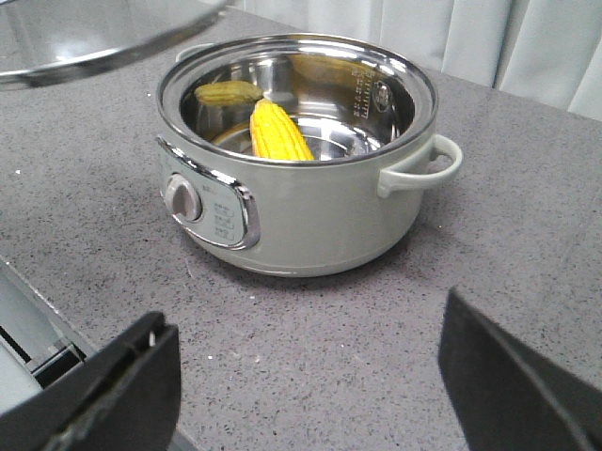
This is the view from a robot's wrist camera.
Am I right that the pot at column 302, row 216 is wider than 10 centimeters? Yes.
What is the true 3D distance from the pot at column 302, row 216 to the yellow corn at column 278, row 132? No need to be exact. About 12 centimeters.
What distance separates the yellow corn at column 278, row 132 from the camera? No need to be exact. About 42 centimeters.
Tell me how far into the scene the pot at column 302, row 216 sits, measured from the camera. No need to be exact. About 34 centimeters.
